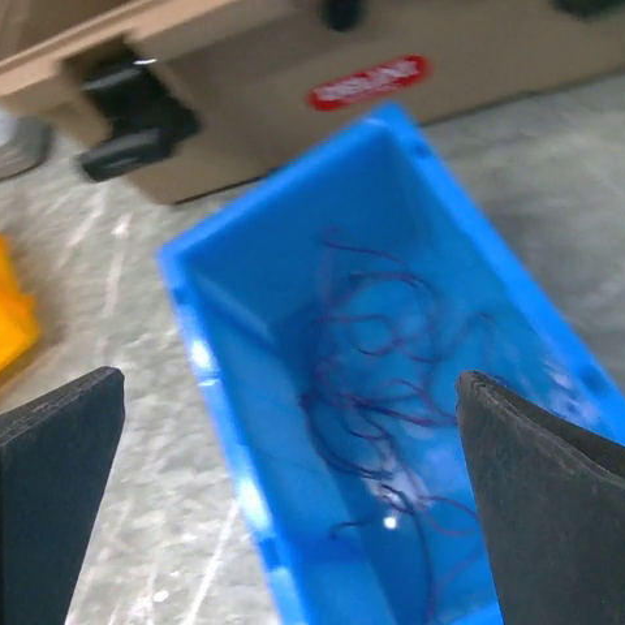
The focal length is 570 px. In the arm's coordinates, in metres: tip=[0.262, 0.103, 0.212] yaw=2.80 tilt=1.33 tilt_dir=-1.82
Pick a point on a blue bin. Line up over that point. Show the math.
Blue bin: pixel (369, 546)
Where the gripper would land: (434, 482)
Gap right in the picture ≈ -0.040 m
Gap up in the picture ≈ -0.032 m
Picture right, in the arm's axes = (cos(yaw), sin(yaw)) = (cos(2.80), sin(2.80)) = (-0.942, 0.335)
Picture up, in the arm's axes = (-sin(yaw), cos(yaw)) = (-0.335, -0.942)
Move = gap right × picture right + gap up × picture up = -0.040 × (-0.942, 0.335) + (-0.032) × (-0.335, -0.942) = (0.048, 0.017) m
Goal = tip + move = (0.262, 0.103) + (0.048, 0.017) = (0.310, 0.120) m
Distance to move = √(0.048² + 0.017²) = 0.051 m
Lined up to begin with (within 0.02 m)? 0.051 ≥ 0.02, so no
